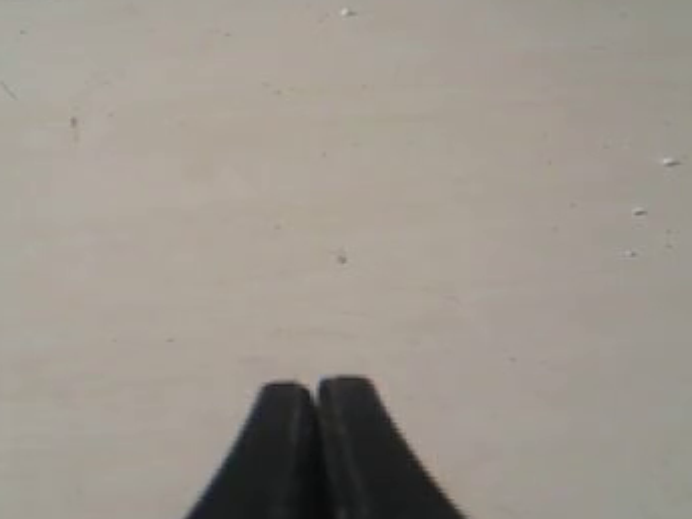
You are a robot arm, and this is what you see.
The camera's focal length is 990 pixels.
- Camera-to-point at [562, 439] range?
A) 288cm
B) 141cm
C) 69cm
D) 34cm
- D
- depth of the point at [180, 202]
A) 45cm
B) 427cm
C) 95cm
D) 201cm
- A
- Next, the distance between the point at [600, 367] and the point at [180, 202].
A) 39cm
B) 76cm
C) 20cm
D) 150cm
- C
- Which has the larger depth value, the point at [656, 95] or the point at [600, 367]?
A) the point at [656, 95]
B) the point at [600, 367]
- A
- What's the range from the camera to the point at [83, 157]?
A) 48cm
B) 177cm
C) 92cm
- A
